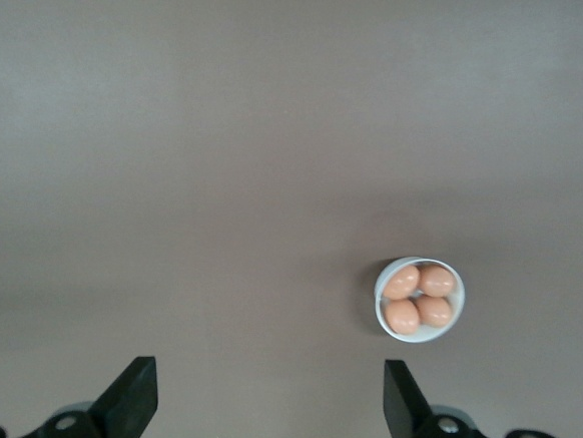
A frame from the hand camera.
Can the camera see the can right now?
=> no
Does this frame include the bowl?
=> yes
